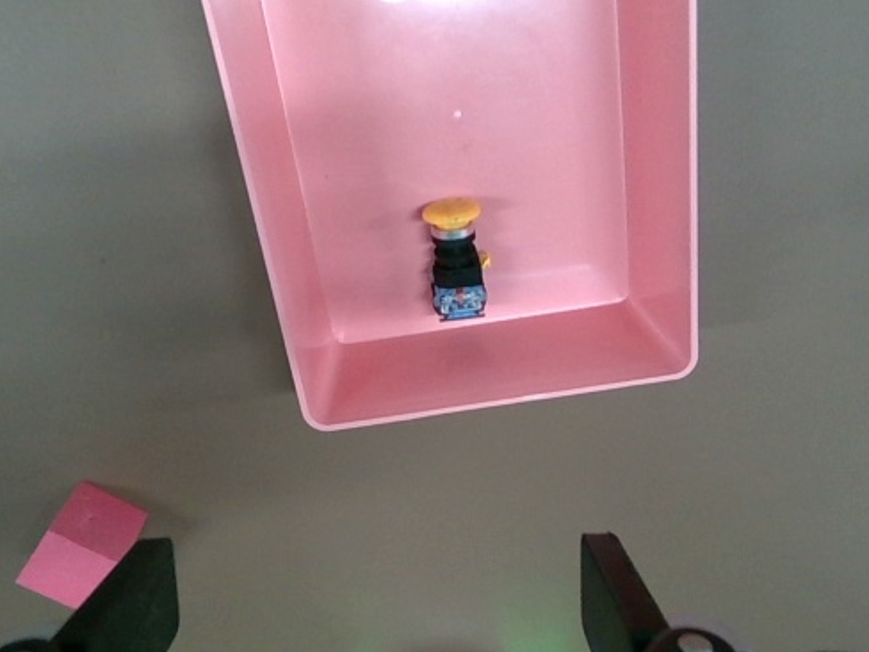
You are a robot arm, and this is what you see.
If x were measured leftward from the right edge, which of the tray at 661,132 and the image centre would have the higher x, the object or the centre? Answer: the centre
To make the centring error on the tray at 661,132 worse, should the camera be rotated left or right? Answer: left
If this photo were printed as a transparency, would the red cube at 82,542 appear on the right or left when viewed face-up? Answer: left
